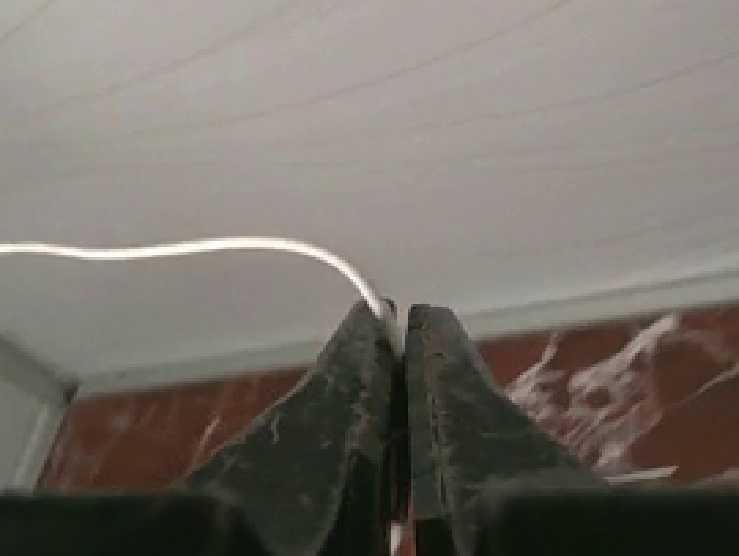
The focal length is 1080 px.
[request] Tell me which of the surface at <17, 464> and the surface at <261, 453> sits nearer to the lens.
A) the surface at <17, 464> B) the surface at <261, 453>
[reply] B)
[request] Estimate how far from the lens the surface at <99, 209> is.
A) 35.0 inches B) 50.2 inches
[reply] A)
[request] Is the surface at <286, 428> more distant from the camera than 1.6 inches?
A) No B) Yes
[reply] B)
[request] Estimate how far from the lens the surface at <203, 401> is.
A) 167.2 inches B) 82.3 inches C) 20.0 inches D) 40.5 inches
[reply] D)
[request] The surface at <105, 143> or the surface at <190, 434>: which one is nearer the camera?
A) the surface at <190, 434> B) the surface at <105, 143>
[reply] B)
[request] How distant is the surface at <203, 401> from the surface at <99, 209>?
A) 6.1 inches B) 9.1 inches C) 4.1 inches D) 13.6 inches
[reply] B)
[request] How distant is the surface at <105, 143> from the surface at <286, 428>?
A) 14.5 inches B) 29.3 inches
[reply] B)
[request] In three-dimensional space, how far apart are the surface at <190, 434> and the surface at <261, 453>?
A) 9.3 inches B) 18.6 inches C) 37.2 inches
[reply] C)
